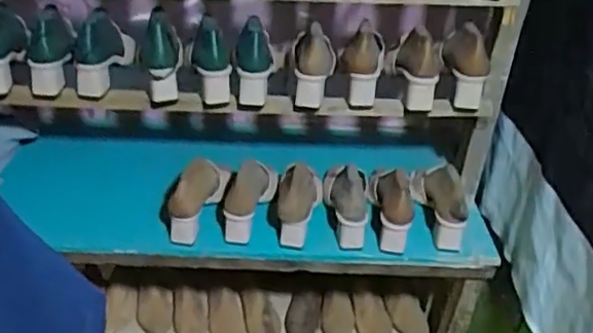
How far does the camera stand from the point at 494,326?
4.650 feet

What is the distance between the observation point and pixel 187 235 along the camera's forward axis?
1.207 m

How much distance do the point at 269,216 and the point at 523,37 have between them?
1.921 ft

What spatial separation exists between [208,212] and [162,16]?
377 mm

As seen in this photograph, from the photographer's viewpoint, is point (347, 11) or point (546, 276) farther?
point (347, 11)

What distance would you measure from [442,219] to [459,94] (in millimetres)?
236

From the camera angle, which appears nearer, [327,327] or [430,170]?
[430,170]

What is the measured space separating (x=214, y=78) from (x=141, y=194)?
358 millimetres

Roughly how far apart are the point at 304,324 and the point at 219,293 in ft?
0.736

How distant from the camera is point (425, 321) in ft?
5.222

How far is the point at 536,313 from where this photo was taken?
1183 mm

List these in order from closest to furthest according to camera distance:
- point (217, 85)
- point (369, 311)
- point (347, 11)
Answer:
1. point (217, 85)
2. point (347, 11)
3. point (369, 311)

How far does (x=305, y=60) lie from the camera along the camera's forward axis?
4.053 feet

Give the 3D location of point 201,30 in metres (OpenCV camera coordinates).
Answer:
(-0.163, -0.235, 1.121)

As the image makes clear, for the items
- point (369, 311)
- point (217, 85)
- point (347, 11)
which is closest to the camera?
point (217, 85)

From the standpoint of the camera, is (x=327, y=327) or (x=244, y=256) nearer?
(x=244, y=256)

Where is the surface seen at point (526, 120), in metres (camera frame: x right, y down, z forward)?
(0.450, -0.090, 1.308)

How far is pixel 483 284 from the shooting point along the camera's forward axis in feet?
4.500

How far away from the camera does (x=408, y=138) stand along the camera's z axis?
1691mm

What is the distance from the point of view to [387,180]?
1.274 metres

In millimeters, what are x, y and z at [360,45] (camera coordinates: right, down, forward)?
(111, -211, 1149)

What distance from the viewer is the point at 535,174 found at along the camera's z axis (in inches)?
47.04

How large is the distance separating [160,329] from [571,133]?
988mm
